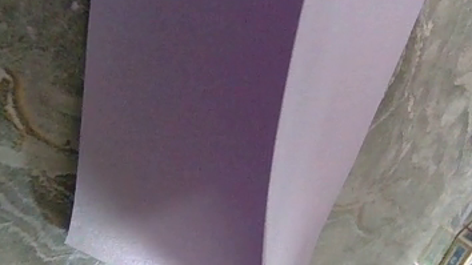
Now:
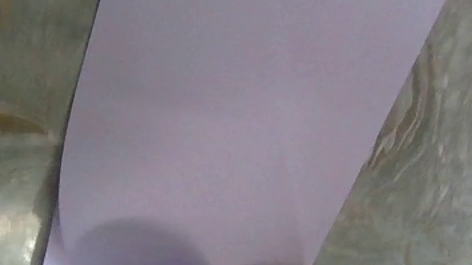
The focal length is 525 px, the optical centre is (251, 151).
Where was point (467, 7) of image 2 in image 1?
out of view
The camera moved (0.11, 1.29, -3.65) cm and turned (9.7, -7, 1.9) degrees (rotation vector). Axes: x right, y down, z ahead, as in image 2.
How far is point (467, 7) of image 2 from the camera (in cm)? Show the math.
Same point in image 1: out of view, so can't triangulate
Depth ≈ 17.7 cm
